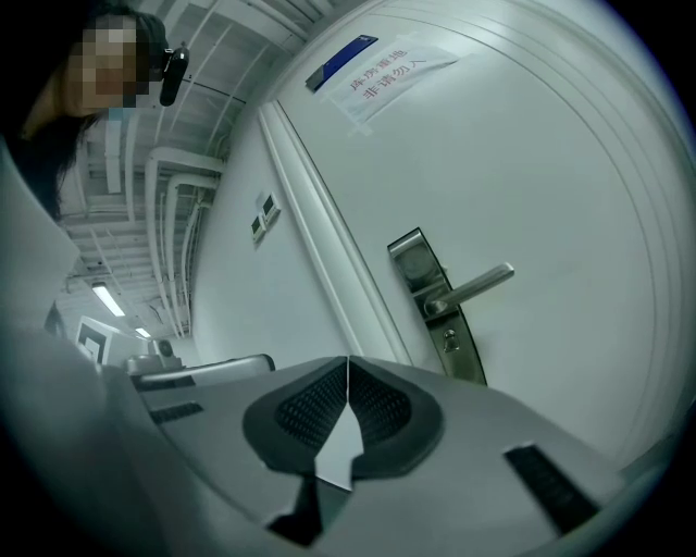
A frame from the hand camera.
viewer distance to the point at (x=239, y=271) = 72.1 centimetres.
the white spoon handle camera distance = No white spoon handle in this image.
